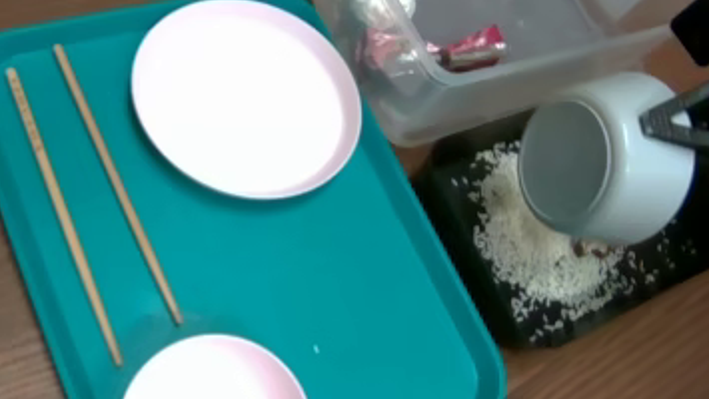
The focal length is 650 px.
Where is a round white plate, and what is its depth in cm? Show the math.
Position in the image: (242, 86)
Edge pixels: (134, 61), (358, 136)
Apparent size = sqrt((358 - 134)^2 + (136 - 61)^2) = 236 px
Actual size: about 18.6 cm
Depth = focal length * actual size / apparent size = 650 * 18.6 / 236 = 51.2 cm
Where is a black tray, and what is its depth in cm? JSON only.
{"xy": [700, 240], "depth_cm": 58.8}
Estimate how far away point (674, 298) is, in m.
0.577
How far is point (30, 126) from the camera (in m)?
0.473
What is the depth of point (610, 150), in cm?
39.6
